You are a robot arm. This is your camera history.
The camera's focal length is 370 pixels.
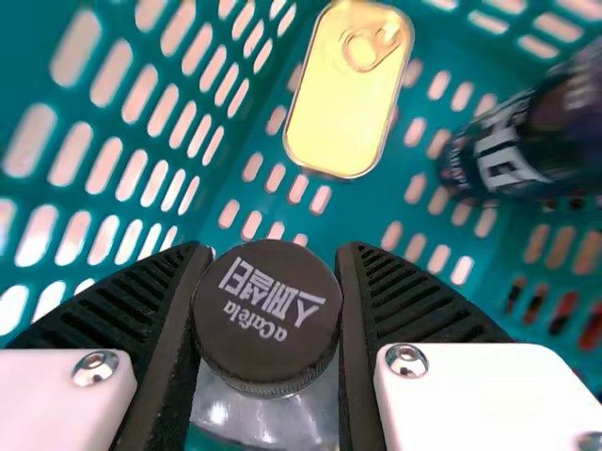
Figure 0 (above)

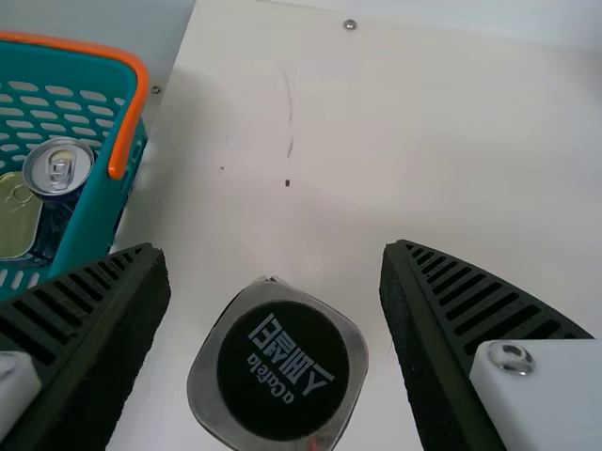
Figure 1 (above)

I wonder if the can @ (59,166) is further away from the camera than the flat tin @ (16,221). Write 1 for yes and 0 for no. 0
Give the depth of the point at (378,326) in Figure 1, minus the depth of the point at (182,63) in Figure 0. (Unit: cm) 10.9 centimetres.
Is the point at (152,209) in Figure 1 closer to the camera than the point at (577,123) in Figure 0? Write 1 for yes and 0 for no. 0
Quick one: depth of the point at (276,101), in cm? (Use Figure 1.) 35.2 centimetres.
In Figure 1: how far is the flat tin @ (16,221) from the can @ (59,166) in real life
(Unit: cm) 14.1 centimetres.
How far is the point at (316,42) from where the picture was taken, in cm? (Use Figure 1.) 38.6 centimetres.
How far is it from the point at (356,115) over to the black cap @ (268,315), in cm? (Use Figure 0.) 14.9 centimetres.
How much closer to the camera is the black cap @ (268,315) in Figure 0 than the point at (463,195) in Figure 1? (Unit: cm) 23.3 centimetres.
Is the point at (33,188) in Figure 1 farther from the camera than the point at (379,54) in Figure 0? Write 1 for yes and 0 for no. 1
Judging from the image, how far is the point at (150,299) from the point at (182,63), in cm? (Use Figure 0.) 11.9 centimetres.
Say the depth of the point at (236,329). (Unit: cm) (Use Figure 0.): 9.0 centimetres.
